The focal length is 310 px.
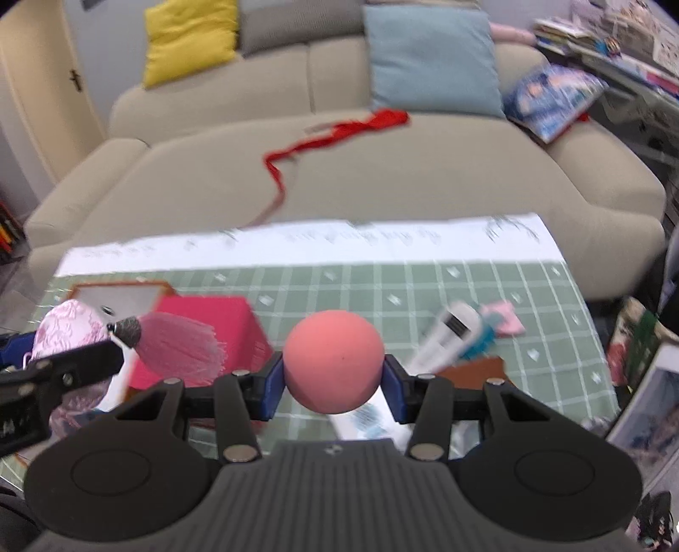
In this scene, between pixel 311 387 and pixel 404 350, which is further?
pixel 404 350

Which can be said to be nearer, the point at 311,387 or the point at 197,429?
the point at 311,387

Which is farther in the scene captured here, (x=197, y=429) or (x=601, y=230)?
(x=601, y=230)

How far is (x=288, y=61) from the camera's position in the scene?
3.079 ft

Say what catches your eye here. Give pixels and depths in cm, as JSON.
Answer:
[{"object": "white box", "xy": [119, 299], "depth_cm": 39.6}, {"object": "pouch", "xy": [68, 335], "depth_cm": 11.8}, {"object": "pink box", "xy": [225, 316], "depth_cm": 31.0}, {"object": "red ribbon", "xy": [339, 131], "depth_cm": 75.1}, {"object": "green grid mat", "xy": [382, 284], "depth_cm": 46.6}, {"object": "salmon foam ball", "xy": [333, 361], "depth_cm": 12.4}]

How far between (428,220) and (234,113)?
89.5 centimetres

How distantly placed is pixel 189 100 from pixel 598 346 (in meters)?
1.425

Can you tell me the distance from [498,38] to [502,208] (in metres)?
0.874

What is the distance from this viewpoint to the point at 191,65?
0.924 meters

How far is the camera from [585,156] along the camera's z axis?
2.019 ft

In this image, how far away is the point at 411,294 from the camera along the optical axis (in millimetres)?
449

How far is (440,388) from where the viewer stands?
87 mm

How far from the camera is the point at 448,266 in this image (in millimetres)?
476

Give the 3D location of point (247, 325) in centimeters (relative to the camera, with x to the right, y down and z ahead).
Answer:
(-8.8, 4.0, 31.2)

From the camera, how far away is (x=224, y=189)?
71.3 cm

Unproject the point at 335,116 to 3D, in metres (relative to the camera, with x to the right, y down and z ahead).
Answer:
(0.004, -0.537, 0.916)

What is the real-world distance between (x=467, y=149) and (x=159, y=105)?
3.856ft

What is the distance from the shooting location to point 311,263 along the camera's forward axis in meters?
0.511
